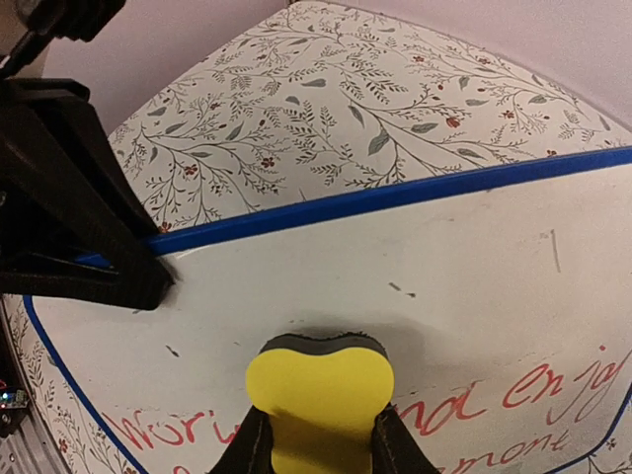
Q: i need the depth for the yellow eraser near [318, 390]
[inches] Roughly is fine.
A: 3
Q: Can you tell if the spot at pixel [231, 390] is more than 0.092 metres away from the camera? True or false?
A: True
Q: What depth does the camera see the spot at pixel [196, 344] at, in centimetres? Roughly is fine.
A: 11
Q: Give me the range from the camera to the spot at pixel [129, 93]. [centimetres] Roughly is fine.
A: 44
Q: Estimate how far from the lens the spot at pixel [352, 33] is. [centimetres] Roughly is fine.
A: 44
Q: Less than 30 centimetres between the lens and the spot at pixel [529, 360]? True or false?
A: True
